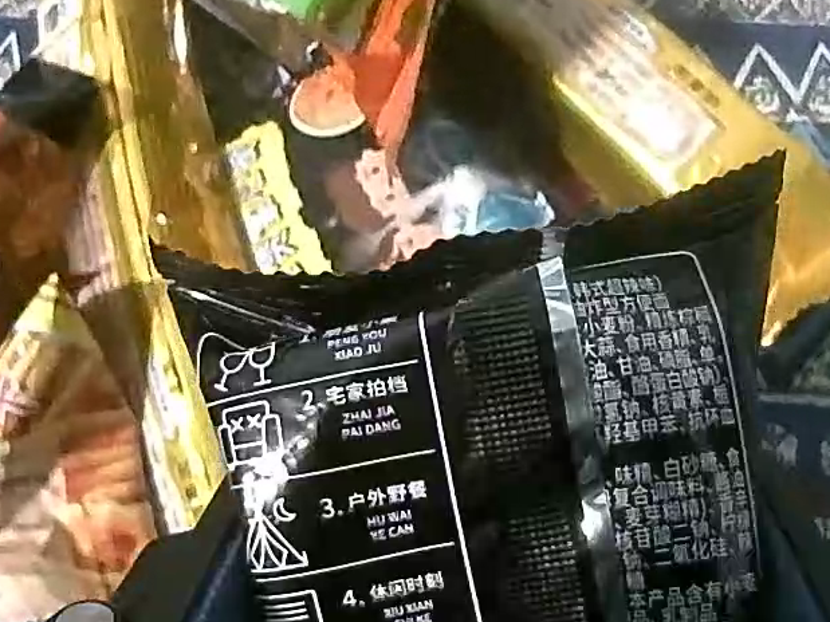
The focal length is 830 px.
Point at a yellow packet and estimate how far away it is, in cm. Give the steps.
Pixel: (656, 118)
Edges: (595, 192), (709, 63)
Size in pixels = √((709 − 595)² + (192 − 63)²) = 172 px
Actual size ≈ 3.8 cm
Distance from the camera = focal length × actual size ÷ size in pixels = 830 × 3.8 ÷ 172 = 18.3 cm
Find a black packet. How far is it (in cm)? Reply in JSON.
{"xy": [491, 452], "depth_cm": 9.5}
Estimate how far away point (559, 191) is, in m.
0.18
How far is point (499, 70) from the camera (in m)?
0.19
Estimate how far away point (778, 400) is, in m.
0.18
